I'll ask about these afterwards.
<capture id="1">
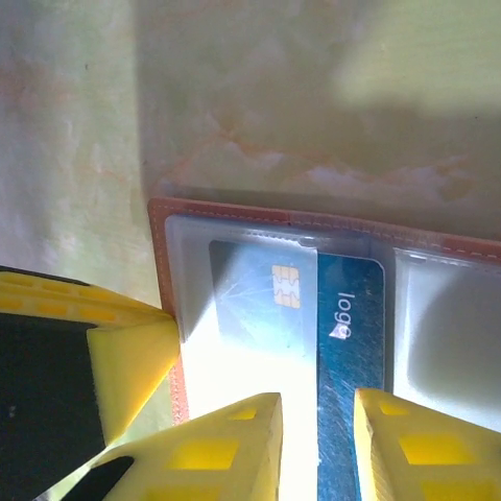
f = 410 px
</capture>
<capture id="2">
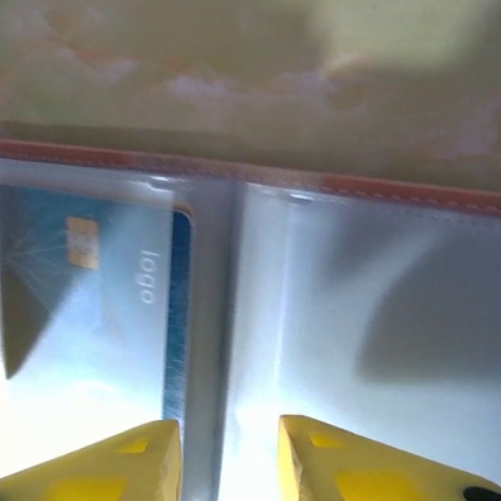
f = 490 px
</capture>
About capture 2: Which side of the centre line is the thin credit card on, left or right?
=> left
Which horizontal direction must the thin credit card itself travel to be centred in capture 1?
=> left
